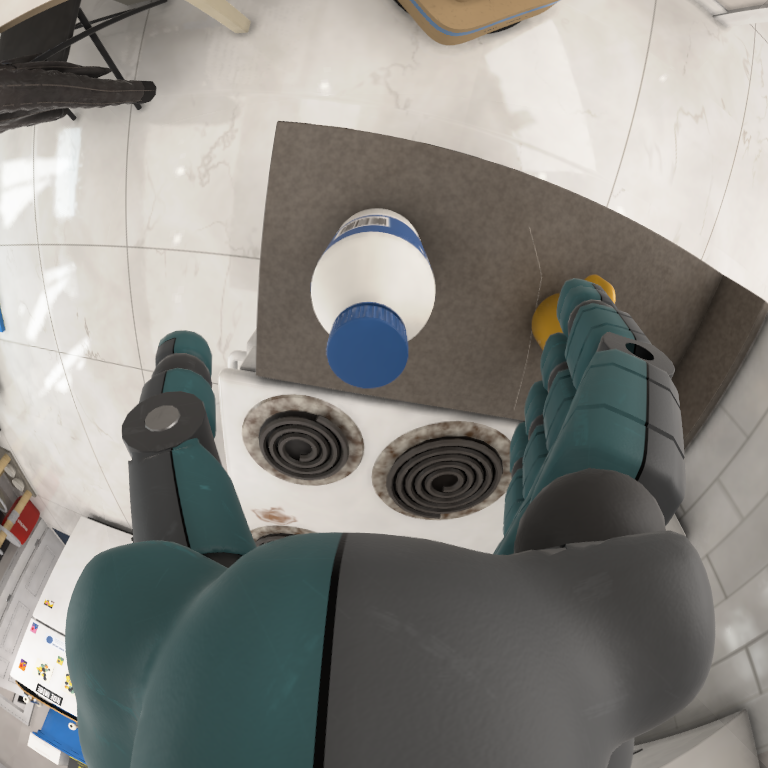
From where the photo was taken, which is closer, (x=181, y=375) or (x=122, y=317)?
(x=181, y=375)

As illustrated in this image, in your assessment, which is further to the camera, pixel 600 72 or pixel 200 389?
pixel 600 72

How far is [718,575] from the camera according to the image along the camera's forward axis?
0.975 feet

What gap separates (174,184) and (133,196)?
0.20 metres

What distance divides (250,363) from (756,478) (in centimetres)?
70.1

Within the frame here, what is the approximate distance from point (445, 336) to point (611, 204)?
3.954 ft

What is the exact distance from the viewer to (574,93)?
0.88 meters

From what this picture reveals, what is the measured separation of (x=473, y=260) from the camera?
0.37 metres

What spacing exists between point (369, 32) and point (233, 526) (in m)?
1.36

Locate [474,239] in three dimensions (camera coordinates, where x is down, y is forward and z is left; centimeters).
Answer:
(-15.2, 36.0, -9.5)

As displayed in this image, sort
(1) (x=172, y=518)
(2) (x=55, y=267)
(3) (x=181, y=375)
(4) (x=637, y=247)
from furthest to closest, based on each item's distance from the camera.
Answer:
(2) (x=55, y=267) → (4) (x=637, y=247) → (3) (x=181, y=375) → (1) (x=172, y=518)

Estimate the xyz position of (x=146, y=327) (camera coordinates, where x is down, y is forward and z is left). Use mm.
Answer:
(-253, 1407, 1063)

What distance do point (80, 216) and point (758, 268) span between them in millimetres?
3245

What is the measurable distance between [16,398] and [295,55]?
8.809 feet

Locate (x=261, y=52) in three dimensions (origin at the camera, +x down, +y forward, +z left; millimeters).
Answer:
(-1091, 821, 403)

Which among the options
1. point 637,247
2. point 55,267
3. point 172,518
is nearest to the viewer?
point 172,518

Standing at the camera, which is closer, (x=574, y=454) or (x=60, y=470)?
(x=574, y=454)

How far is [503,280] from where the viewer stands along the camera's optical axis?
38.5cm

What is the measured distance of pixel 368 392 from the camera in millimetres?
474

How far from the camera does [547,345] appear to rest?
0.537 ft

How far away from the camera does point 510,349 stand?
0.43 meters

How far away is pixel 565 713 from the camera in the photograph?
19 millimetres

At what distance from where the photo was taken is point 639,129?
2.982ft
